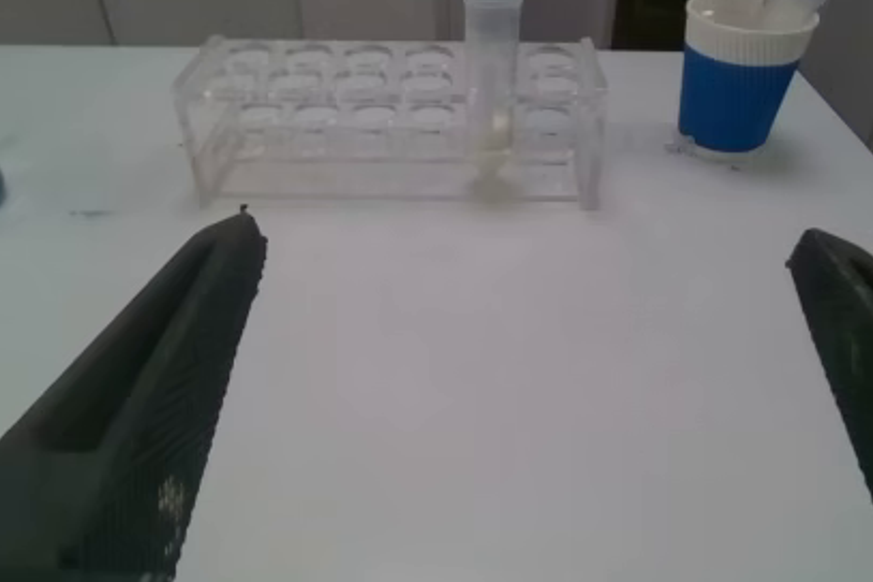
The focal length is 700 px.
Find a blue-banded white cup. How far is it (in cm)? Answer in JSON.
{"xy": [743, 56], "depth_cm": 40.7}
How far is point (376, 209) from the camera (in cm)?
41.0
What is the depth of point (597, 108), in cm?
38.3
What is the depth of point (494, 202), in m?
0.415
